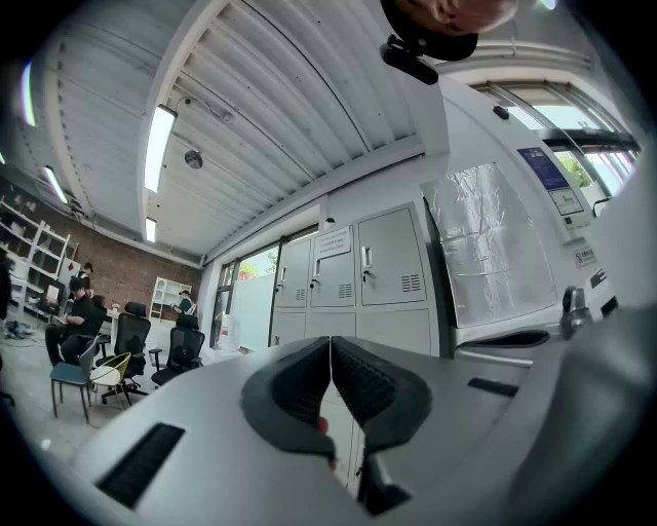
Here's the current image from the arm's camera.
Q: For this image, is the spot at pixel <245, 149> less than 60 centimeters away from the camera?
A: No
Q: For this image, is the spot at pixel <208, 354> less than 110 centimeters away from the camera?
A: No
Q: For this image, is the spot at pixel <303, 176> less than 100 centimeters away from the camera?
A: No
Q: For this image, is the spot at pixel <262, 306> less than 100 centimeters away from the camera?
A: No
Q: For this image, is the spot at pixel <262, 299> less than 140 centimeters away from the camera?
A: No
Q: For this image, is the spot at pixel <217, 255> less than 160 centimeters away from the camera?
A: No
